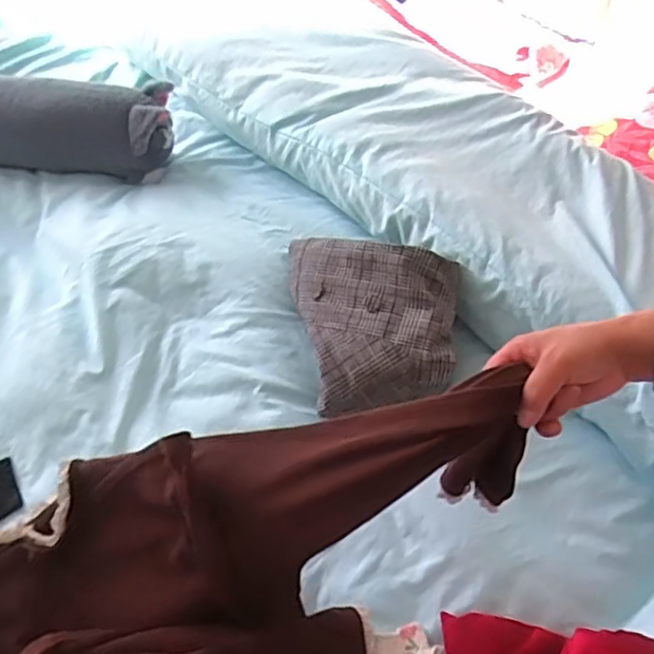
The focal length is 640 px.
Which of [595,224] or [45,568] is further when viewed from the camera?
[595,224]

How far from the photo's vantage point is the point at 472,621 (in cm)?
64.4

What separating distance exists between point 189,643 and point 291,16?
1269 mm

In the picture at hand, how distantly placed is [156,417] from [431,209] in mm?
448

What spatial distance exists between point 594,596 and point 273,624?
34.4 cm

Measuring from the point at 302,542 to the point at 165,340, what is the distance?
42.9 centimetres

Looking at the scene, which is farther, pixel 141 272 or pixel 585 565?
pixel 141 272

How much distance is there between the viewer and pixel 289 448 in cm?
55.9

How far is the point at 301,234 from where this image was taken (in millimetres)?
978

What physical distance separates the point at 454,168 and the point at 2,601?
75.6 centimetres

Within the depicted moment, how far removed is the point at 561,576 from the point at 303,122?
29.56 inches

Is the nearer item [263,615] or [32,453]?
[263,615]

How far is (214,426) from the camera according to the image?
0.82 metres

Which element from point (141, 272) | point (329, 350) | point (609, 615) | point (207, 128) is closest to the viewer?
point (609, 615)

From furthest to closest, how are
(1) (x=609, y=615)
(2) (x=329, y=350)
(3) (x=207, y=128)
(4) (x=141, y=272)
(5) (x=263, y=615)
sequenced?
1. (3) (x=207, y=128)
2. (4) (x=141, y=272)
3. (2) (x=329, y=350)
4. (1) (x=609, y=615)
5. (5) (x=263, y=615)

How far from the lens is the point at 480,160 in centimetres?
94.0

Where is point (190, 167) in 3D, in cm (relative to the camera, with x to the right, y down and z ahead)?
(-23.7, -28.0, 114.0)

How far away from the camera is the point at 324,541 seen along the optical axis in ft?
1.81

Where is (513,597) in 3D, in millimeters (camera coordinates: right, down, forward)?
(198, 287, 673)

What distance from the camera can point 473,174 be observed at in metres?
0.92

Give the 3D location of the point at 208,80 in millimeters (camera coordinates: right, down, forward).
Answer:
(-207, -434, 1141)

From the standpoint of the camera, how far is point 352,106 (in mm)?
1023

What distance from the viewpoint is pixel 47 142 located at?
3.666 feet
